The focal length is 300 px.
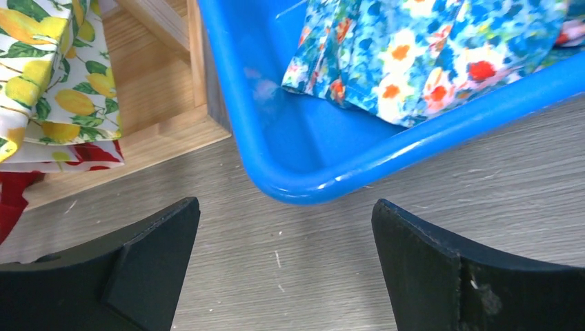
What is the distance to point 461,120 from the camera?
0.15 meters

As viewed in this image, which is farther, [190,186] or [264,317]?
[190,186]

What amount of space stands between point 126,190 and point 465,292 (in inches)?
15.65

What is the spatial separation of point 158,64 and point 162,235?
0.39m

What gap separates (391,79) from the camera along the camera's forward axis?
0.885 feet

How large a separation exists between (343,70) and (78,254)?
0.26 m

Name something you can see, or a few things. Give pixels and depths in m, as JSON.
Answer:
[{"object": "blue bin", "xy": [323, 173], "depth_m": 0.165}, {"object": "skirt", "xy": [427, 48], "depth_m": 0.265}]

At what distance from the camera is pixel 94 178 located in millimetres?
383

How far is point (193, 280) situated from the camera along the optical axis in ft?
1.02

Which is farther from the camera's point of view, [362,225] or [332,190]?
[362,225]

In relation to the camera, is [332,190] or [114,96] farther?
[114,96]

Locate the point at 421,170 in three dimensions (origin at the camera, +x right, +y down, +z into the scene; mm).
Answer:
(120, 1, 268)

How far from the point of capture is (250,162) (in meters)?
0.18

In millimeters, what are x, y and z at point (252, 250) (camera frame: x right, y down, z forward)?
(-36, 82, 299)

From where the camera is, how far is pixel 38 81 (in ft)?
0.44

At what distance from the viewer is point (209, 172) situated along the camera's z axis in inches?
13.61

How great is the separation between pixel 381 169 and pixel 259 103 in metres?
0.10

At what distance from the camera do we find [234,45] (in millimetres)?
227
